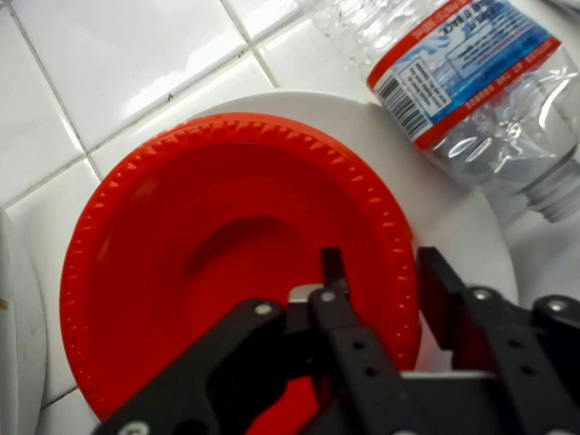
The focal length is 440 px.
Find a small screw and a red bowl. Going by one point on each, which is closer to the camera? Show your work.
Small screw: at (264, 309), depth ~ 11.9 cm
Red bowl: at (240, 192), depth ~ 20.7 cm
Compare the depths: 11.9 < 20.7
Closer: small screw
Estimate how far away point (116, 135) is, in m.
0.25
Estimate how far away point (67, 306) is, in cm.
18.8
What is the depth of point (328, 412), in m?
0.09
